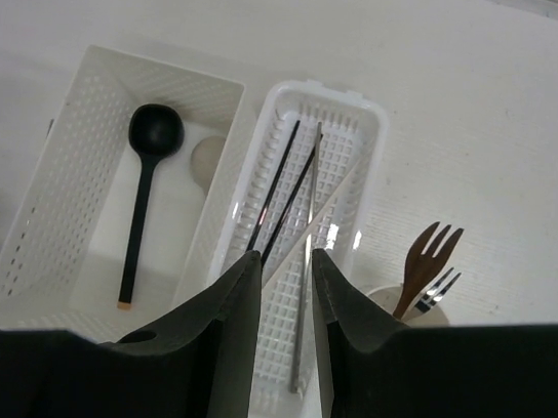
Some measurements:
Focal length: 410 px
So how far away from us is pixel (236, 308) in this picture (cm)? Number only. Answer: 9.9
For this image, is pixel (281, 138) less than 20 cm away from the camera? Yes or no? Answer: no
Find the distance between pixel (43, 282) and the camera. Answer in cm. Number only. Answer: 31.8
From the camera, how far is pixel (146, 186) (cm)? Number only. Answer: 34.9
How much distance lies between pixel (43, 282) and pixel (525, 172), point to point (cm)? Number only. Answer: 41.8
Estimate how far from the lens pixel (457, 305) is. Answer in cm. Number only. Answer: 34.2
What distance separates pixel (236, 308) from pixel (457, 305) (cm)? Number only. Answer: 30.0
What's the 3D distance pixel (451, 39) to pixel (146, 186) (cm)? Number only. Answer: 31.8
